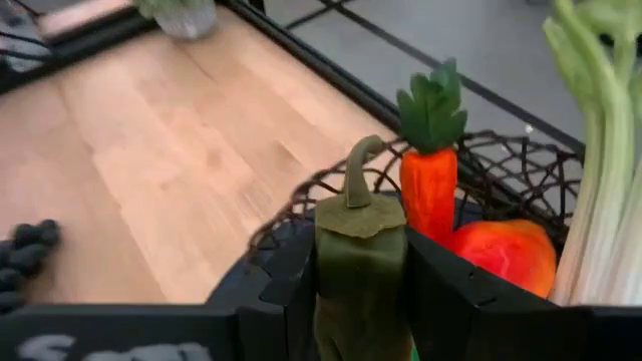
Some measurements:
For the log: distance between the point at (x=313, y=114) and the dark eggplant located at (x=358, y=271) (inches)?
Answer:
Roughly 13.4 inches.
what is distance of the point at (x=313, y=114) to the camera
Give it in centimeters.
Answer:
The camera is 40.9 centimeters from the point at (x=313, y=114).
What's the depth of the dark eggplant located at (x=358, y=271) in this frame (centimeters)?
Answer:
The dark eggplant located at (x=358, y=271) sits about 8.7 centimeters away.
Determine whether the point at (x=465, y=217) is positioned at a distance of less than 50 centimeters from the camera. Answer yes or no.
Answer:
Yes
